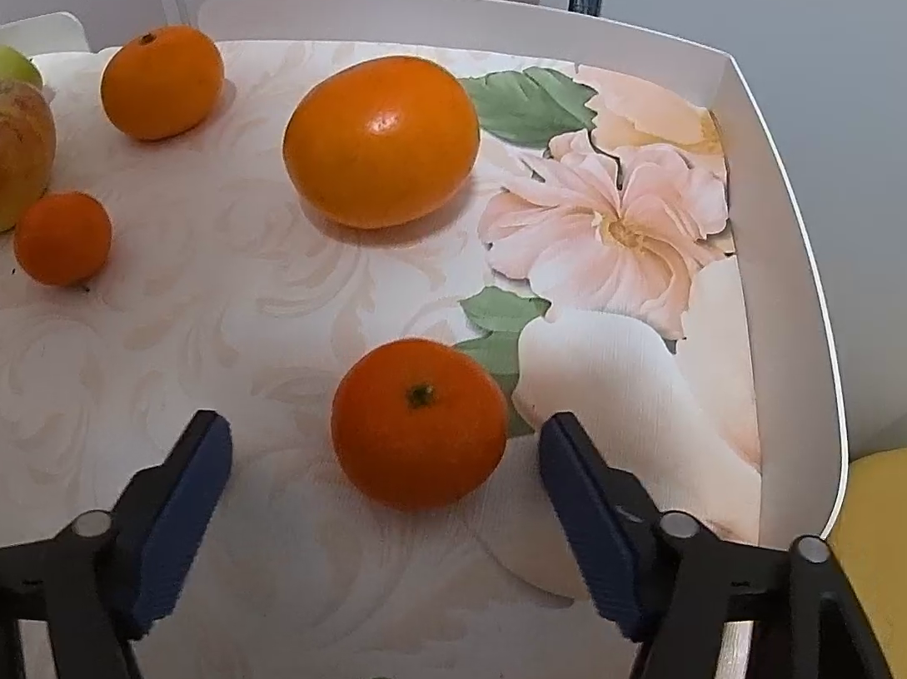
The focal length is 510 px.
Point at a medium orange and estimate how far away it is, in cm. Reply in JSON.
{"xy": [161, 82], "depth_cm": 18.1}
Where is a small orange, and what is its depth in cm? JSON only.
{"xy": [420, 423], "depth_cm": 9.5}
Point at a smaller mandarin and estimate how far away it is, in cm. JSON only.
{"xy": [62, 238], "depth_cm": 14.0}
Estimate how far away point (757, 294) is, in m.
0.12
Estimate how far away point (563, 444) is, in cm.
9.7
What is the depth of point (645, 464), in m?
0.11
